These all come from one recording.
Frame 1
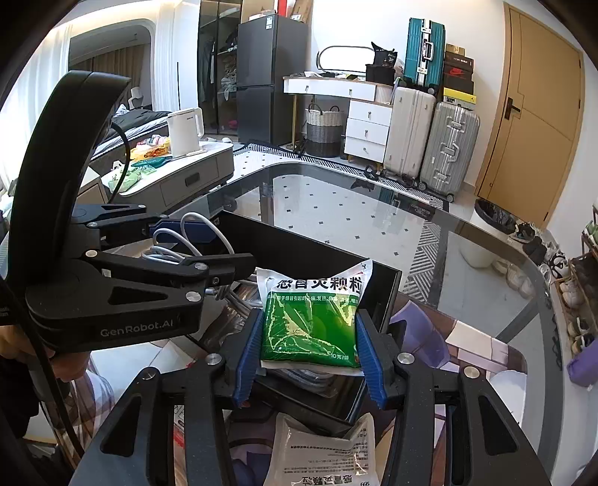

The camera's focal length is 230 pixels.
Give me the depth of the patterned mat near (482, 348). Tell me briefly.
Looks like 18.9 cm.
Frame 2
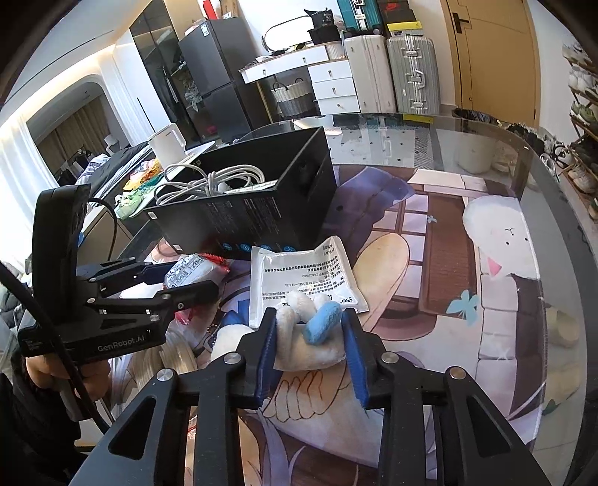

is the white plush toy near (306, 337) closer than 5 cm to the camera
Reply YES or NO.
NO
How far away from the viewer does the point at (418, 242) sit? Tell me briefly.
17.3 cm.
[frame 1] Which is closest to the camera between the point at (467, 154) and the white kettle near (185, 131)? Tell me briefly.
The white kettle near (185, 131) is closer to the camera.
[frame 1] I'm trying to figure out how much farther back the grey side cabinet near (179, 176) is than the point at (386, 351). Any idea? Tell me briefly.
Roughly 69.4 cm farther from the camera.
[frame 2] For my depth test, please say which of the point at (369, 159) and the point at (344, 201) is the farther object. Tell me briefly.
The point at (369, 159) lies farther out.
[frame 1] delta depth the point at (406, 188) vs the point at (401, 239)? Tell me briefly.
123.5 cm.
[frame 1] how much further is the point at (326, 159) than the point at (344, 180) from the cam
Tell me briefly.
Just about 140.5 cm.
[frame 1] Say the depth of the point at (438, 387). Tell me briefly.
I'd say 6.0 cm.
